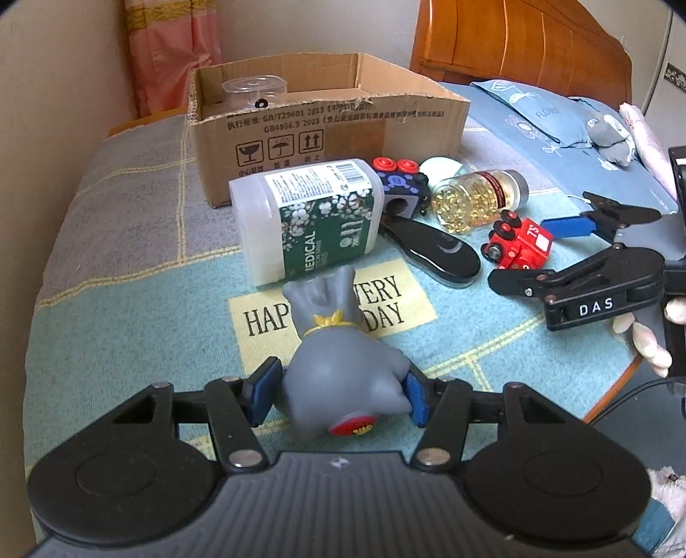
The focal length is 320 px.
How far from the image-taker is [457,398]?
8.6 centimetres

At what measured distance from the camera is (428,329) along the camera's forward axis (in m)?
0.186

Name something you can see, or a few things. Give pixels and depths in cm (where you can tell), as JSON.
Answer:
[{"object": "dark blue toy train", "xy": [403, 184], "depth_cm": 23.0}, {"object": "clear plastic jar", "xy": [254, 92]}, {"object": "grey sack-shaped toy", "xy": [343, 365], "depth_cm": 11.9}, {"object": "wooden headboard", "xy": [514, 43], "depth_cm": 83.8}, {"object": "black oval case", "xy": [433, 249], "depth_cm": 21.1}, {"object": "cardboard box", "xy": [325, 128], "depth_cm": 22.3}]

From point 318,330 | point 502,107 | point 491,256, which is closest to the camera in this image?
point 318,330

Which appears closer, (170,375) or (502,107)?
(170,375)

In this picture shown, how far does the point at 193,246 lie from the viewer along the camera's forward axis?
213 millimetres

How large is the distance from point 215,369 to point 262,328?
36 mm

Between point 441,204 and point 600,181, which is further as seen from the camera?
point 600,181

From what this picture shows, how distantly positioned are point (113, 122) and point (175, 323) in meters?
0.593

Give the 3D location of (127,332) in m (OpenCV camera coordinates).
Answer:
(-0.131, 0.027, 0.166)

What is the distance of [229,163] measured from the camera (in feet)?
0.693

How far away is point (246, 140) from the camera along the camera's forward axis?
0.667ft

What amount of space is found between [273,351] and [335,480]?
122mm

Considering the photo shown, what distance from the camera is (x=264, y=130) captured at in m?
0.203

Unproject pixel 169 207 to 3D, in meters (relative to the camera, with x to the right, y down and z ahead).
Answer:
(-0.144, -0.069, 0.237)

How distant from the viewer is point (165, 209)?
23.5 cm

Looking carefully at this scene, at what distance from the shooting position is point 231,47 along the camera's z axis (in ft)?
2.565

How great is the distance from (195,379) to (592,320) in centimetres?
21.5
